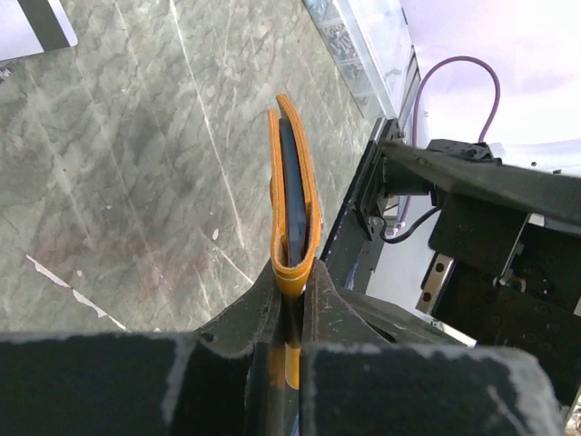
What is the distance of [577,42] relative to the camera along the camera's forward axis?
566mm

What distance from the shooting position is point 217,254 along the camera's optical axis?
282 millimetres

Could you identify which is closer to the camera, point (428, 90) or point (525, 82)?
point (525, 82)

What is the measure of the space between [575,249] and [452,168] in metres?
0.080

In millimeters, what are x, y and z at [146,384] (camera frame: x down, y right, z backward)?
(13, -11, -32)

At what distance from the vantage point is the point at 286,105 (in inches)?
5.53

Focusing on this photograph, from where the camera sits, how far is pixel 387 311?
0.189 metres

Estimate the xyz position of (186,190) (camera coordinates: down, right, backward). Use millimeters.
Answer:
(-18, -66, -257)

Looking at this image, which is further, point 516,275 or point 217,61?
point 217,61

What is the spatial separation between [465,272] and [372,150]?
33.2 centimetres

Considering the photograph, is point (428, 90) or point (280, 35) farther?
point (428, 90)

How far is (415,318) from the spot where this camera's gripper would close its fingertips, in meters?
0.082

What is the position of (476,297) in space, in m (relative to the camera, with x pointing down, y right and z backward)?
(0.043, 0.101, -0.206)

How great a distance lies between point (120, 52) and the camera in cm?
21.6

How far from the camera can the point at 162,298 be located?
0.799 ft

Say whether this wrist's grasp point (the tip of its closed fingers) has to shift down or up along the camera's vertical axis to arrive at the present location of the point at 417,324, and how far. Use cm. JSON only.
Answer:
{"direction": "down", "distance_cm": 3.4}

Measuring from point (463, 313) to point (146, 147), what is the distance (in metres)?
0.202

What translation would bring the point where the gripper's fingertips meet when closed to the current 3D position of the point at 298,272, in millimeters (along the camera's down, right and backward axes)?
(-4, -2, 45)

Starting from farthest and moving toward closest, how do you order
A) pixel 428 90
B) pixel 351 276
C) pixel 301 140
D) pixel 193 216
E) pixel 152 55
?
pixel 428 90
pixel 351 276
pixel 193 216
pixel 152 55
pixel 301 140

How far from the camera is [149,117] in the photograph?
0.233 metres

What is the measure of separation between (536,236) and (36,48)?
0.258 meters

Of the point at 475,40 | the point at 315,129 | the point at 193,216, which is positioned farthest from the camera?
the point at 475,40

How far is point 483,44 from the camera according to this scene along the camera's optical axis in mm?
629

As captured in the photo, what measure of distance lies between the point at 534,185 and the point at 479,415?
0.179 meters

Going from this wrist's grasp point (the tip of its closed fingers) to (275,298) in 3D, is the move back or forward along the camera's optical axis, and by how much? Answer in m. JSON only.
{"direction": "back", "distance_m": 0.049}

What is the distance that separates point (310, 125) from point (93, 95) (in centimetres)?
22.2

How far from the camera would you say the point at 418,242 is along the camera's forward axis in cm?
73.6
